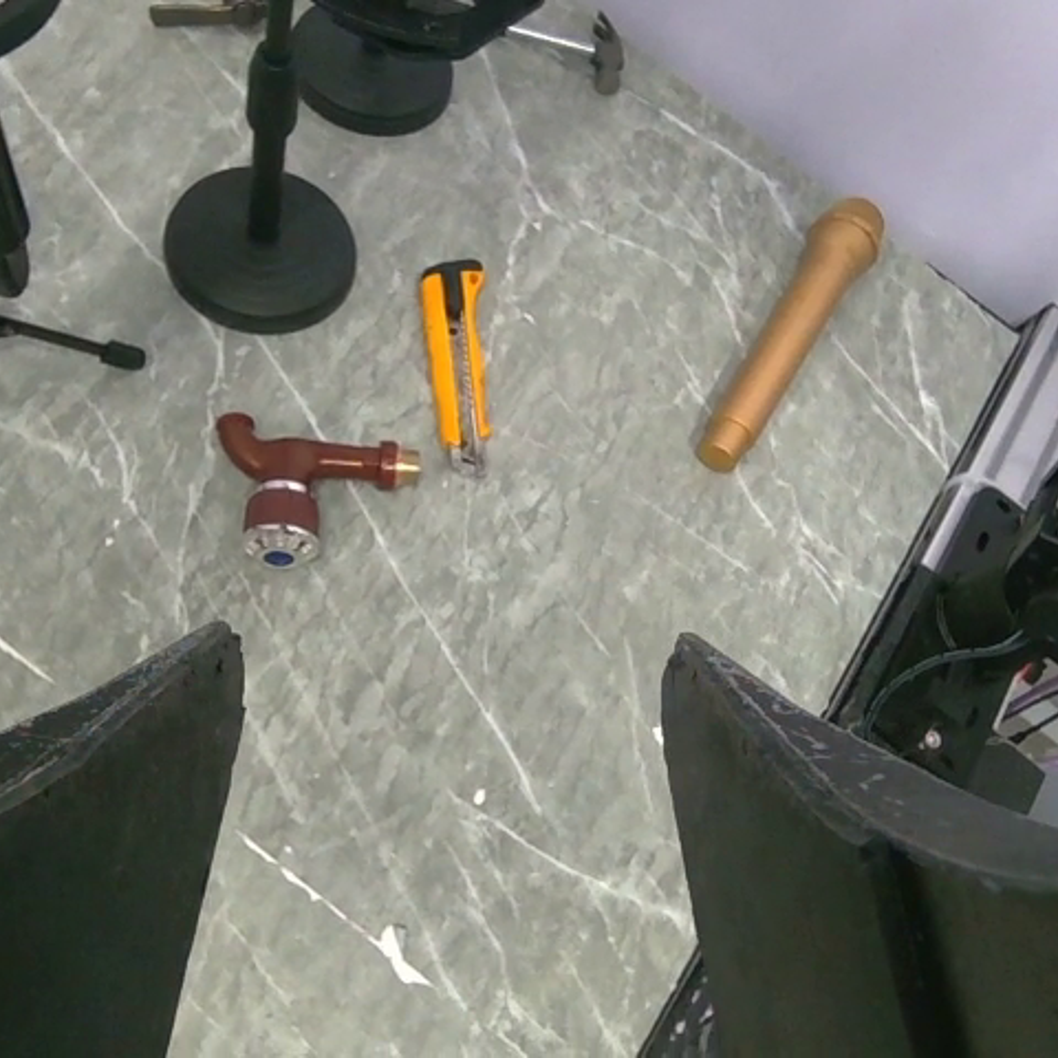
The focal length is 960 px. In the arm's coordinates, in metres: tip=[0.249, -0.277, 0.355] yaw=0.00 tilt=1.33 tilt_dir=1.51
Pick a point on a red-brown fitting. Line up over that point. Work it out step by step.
Red-brown fitting: pixel (289, 463)
Spot straight below the gripper: (305, 862)
Gap right in the picture ≈ -0.027 m
Gap up in the picture ≈ 0.193 m
Picture right, in the arm's axes = (cos(yaw), sin(yaw)) = (cos(0.00), sin(0.00)) = (1.000, 0.000)
Picture up, in the arm's axes = (-sin(yaw), cos(yaw)) = (0.000, 1.000)
Move = gap right × picture right + gap up × picture up = -0.027 × (1.000, 0.000) + 0.193 × (0.000, 1.000) = (-0.027, 0.193) m
New position = tip + move = (0.249, -0.277) + (-0.027, 0.193) = (0.222, -0.084) m
Length of the move = √((-0.027)² + 0.193²) = 0.195 m
Lined up before moving (within 0.02 m)? 0.195 ≥ 0.02, so no
